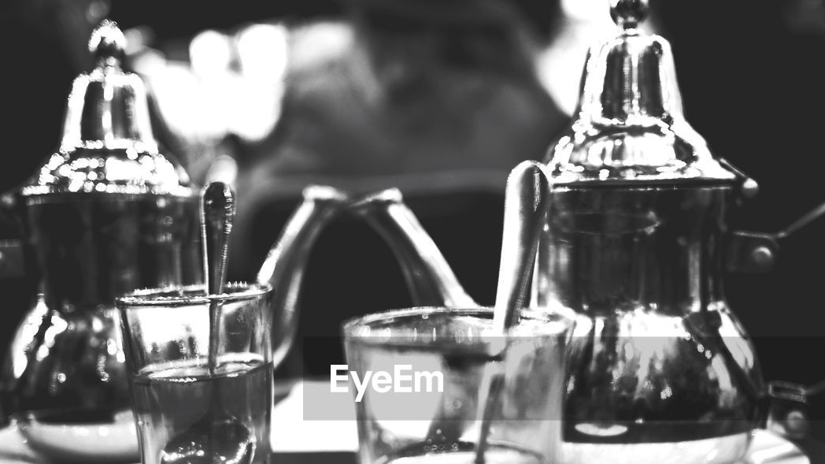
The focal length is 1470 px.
Work out how far the ornate teapot lid at <109, 133> is from the camera's viewpoint. In centimetres, please.

57.8 cm.

